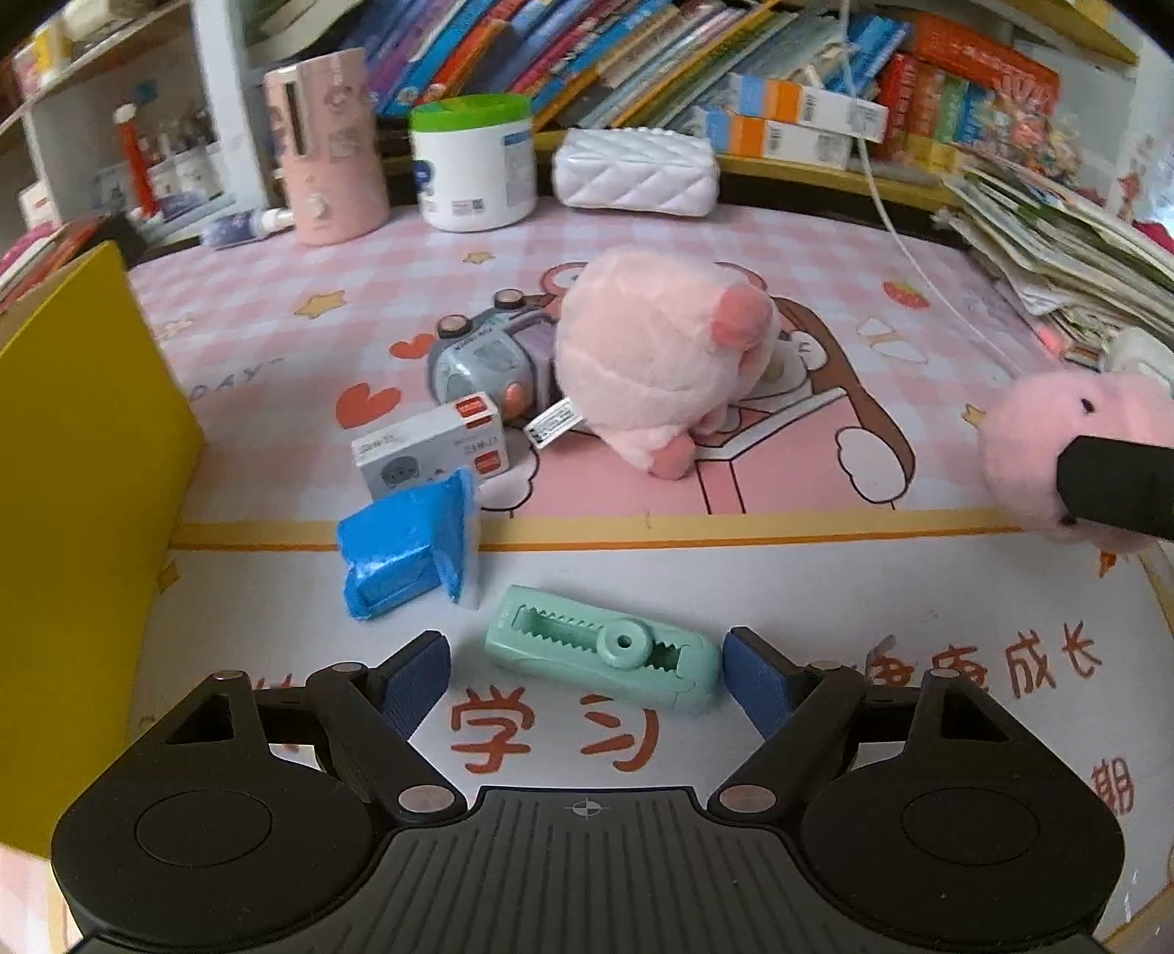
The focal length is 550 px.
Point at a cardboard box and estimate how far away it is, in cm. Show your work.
Location: (446, 439)
Endpoints: (363, 475), (502, 429)
Apparent size = sqrt((502 - 363)^2 + (475 - 429)^2) = 146 px
Physical size ≈ 5.2 cm
Distance = focal length * physical size / apparent size = 550 * 5.2 / 146 = 19.6 cm
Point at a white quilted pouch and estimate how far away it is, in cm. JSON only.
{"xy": [637, 170], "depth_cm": 34.5}
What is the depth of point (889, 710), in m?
0.083
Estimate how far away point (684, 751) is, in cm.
14.5
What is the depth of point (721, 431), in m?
0.229
